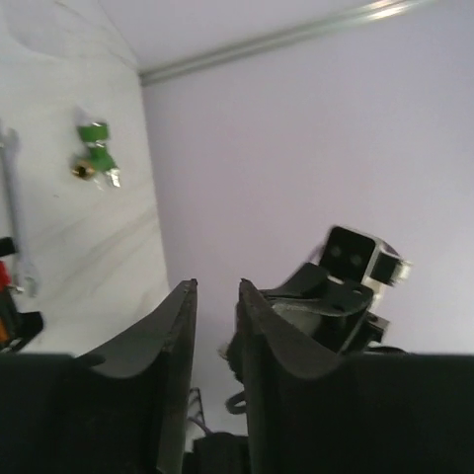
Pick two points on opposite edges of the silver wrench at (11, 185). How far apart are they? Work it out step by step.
Real span ≈ 17.4 cm
Edges: (0, 120), (31, 296)
Span in the image = sqrt((31 - 0)^2 + (296 - 120)^2) = 179 px
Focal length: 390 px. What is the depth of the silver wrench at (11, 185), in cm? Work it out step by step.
Depth = focal length * real span / span in the image = 390 * 17.4 / 179 = 37.9 cm
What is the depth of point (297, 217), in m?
0.78
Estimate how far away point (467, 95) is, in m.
0.71
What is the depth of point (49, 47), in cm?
49.2
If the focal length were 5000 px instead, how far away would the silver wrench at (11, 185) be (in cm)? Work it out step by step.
Depth = focal length * real span / span in the image = 5000 * 17.4 / 179 = 486.0 cm
